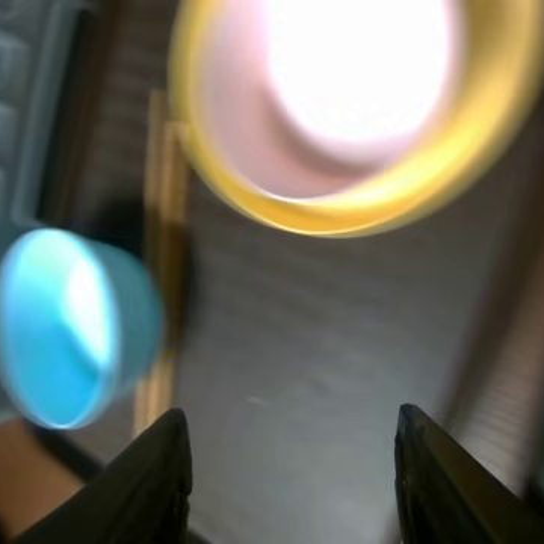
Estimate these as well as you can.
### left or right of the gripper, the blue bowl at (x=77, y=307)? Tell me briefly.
With the gripper as reference, the blue bowl at (x=77, y=307) sits to the left.

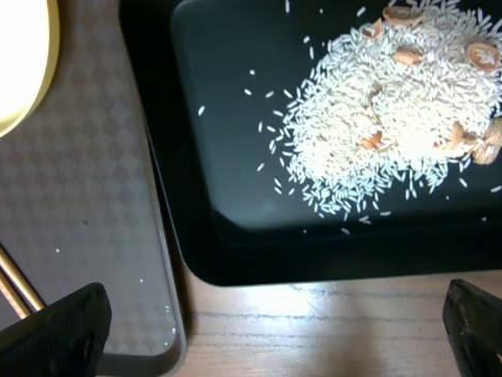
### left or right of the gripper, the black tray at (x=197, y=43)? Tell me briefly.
With the gripper as reference, the black tray at (x=197, y=43) sits to the left.

